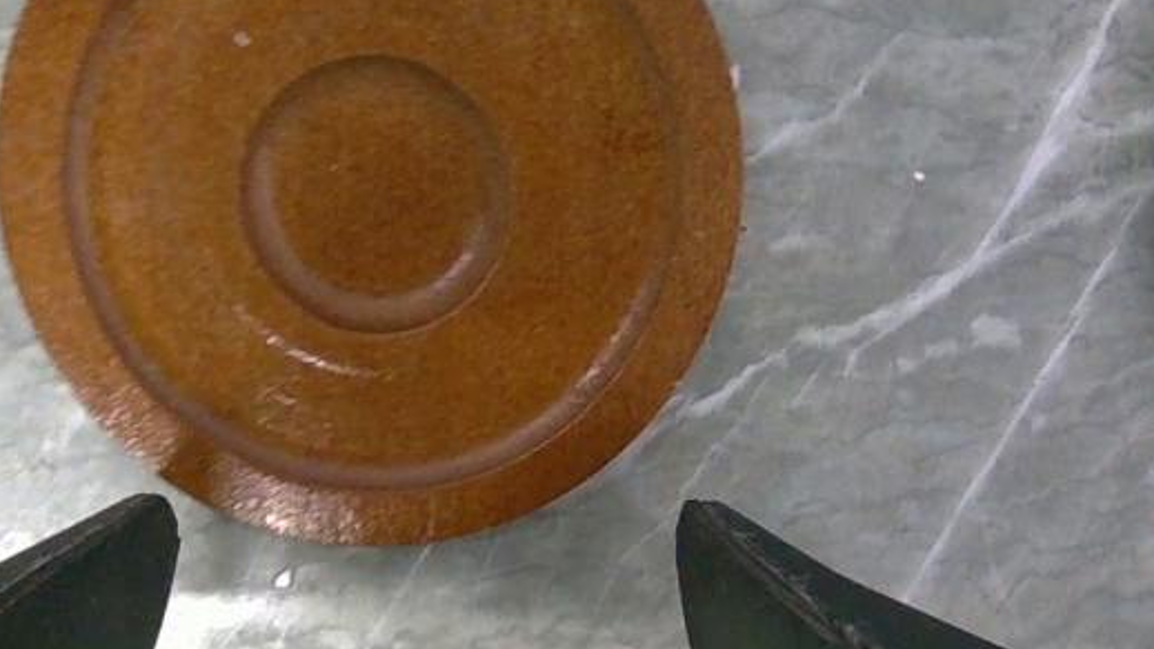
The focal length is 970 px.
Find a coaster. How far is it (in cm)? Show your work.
Pixel: (370, 112)
Edges: (1, 206), (739, 206)
Apparent span = 739 - 1 = 738 px
Actual span ≈ 10.9 cm
Depth = focal length · actual span / apparent span = 970 · 10.9 / 738 = 14.3 cm
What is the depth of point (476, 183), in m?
0.147
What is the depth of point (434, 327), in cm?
15.2
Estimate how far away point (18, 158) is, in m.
0.139
